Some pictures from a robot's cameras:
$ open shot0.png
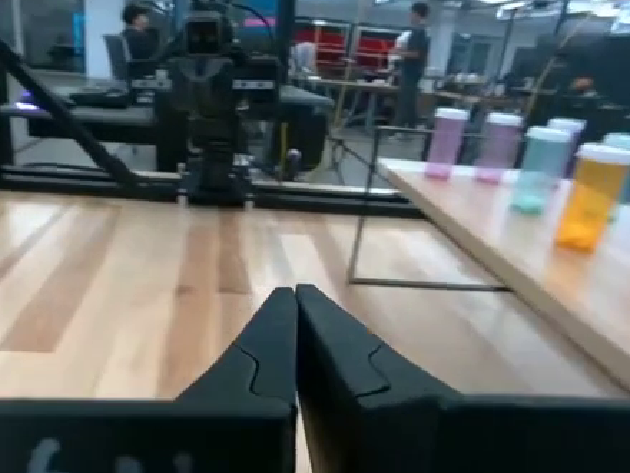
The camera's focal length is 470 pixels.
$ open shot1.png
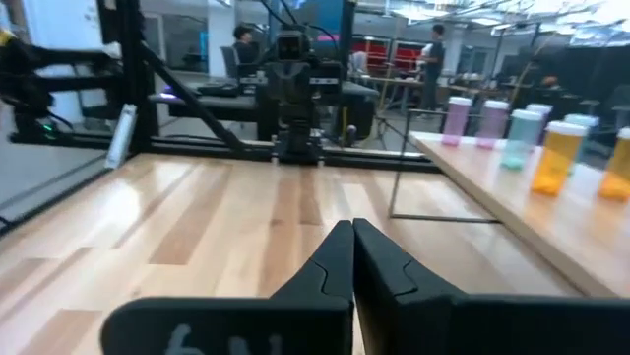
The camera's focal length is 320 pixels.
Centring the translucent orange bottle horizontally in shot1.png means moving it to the left.
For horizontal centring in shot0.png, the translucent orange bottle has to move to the left.
